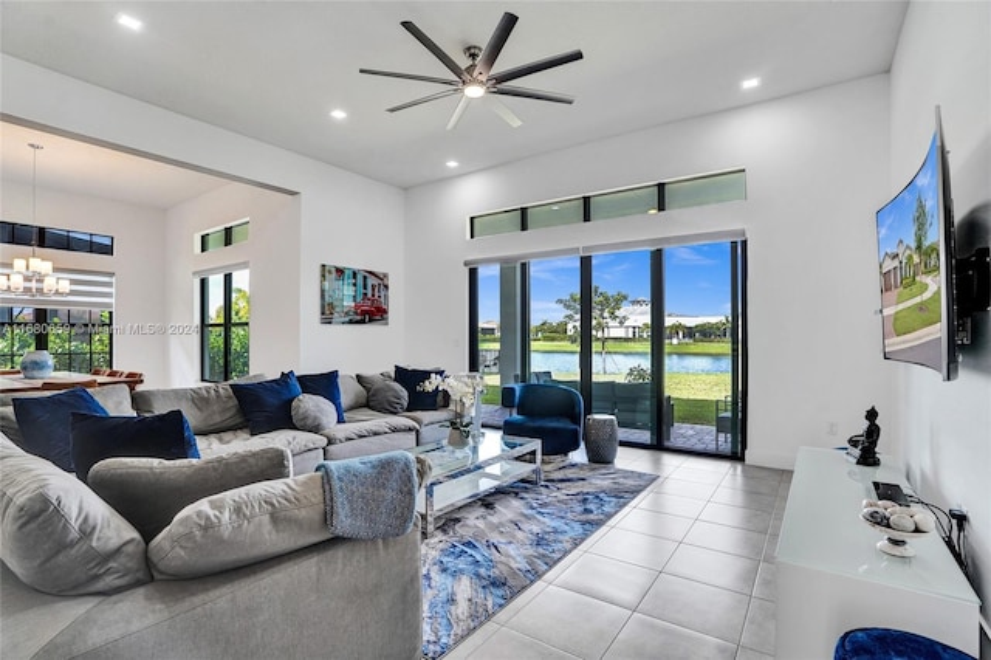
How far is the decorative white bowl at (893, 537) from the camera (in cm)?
165.7
